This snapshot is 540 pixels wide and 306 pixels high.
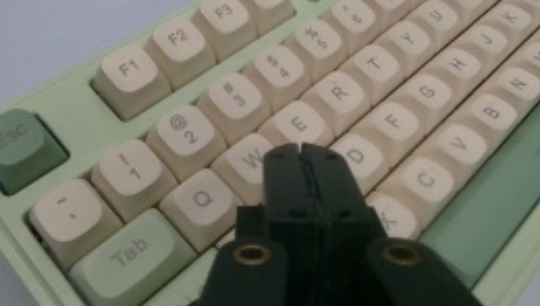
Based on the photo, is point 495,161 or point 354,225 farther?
point 495,161

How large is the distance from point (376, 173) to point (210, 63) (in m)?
0.064

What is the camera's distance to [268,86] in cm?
14.2

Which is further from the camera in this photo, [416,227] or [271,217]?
[416,227]

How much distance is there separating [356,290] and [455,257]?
0.061 metres

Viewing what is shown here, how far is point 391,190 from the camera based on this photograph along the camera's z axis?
5.16 inches

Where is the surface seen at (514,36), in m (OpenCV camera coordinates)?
(0.091, -0.044, 0.172)

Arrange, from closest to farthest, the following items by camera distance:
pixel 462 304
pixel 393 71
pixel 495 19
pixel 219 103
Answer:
pixel 462 304
pixel 219 103
pixel 393 71
pixel 495 19

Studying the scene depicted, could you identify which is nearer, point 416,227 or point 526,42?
point 416,227

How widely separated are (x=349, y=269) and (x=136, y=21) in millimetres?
163

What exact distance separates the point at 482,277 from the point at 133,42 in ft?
0.425

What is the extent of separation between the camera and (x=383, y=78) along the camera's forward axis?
0.501 feet

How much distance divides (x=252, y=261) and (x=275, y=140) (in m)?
0.068

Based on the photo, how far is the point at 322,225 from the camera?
7.7cm

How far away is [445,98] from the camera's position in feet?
0.492

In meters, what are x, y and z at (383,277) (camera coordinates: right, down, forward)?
(0.016, 0.018, 0.065)

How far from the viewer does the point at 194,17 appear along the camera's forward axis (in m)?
0.151

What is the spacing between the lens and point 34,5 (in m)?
0.199

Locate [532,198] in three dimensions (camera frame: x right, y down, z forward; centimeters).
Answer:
(7.8, 1.4, 13.7)

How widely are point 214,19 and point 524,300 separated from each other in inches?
5.33

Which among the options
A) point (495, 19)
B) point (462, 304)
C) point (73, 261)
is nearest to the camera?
point (462, 304)

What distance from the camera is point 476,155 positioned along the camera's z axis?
14.0 cm

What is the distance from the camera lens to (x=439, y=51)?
171 mm
